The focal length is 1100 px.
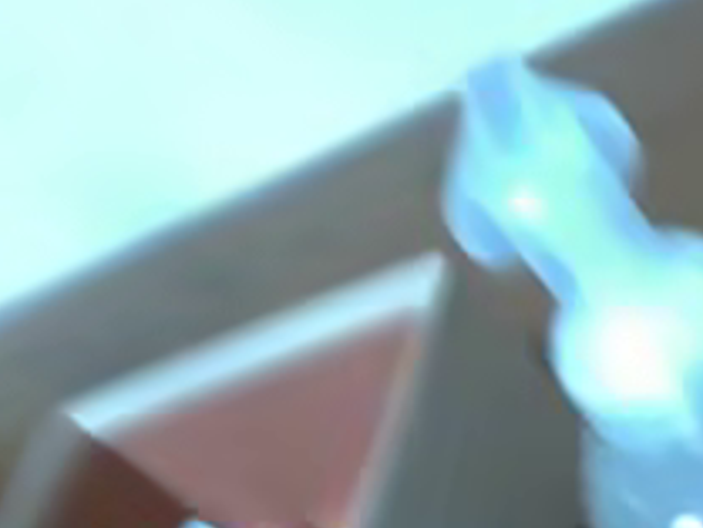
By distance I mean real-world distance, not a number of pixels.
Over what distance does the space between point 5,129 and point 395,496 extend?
0.67 metres

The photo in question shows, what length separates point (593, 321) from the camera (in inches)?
7.52

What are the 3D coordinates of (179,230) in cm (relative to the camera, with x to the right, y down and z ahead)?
(-11.8, -2.2, 85.3)

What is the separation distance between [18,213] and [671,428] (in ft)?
2.66

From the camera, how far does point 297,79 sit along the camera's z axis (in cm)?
75.8

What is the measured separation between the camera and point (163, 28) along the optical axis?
0.77 m

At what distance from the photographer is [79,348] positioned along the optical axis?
31.73 inches

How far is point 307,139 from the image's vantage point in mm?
788

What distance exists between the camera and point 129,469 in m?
0.46

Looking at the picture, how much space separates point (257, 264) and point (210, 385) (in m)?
0.29

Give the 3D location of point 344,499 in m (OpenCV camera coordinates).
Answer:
(-0.002, 0.094, 0.442)

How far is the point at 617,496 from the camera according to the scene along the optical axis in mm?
202

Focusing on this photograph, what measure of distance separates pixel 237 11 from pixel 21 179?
0.856 feet

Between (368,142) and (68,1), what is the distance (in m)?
0.21

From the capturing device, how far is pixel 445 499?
29.7 cm

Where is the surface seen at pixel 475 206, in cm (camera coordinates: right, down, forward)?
(2.2, -1.0, 19.5)

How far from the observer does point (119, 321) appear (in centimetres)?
79.5

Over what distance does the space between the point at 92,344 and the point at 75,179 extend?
153mm
